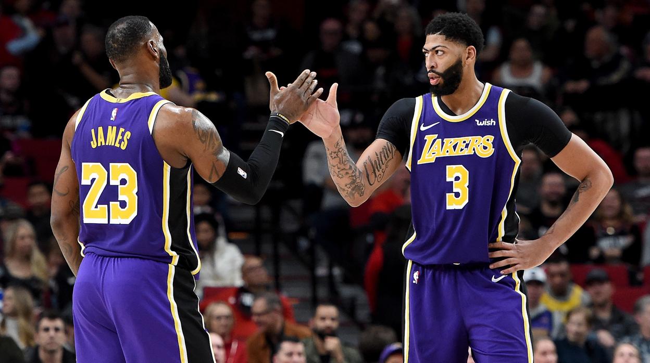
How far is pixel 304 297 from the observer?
81.0 ft

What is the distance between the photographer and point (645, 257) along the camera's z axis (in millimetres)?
22577

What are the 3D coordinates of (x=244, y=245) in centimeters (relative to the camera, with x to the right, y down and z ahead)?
(-112, 88, 2646)

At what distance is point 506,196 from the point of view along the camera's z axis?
397 inches

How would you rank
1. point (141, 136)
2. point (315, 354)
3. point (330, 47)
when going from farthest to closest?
point (330, 47), point (315, 354), point (141, 136)

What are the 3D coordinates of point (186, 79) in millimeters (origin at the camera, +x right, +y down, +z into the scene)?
(-1797, -1330, 24830)

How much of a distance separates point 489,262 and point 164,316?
1817 millimetres

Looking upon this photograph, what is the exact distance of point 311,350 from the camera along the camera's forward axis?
18615 millimetres

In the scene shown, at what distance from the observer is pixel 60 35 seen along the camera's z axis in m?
26.8

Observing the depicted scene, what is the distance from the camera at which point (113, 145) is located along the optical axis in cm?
935

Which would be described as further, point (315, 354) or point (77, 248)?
point (315, 354)

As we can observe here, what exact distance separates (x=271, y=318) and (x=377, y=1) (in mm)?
16457

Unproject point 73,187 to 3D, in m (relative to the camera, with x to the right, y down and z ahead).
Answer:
(-1.32, 0.03, 10.08)

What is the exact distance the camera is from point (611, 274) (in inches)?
872

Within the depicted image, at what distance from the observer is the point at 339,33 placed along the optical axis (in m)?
28.6

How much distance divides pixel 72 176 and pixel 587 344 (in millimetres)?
10323

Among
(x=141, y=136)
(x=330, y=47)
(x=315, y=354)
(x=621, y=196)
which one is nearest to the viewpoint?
(x=141, y=136)

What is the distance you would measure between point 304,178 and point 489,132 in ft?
51.0

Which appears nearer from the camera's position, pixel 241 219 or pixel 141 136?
pixel 141 136

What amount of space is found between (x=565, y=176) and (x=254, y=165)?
53.6 feet

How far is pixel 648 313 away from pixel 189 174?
1025 centimetres

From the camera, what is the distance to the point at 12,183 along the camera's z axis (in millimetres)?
24131

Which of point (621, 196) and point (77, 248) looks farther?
point (621, 196)
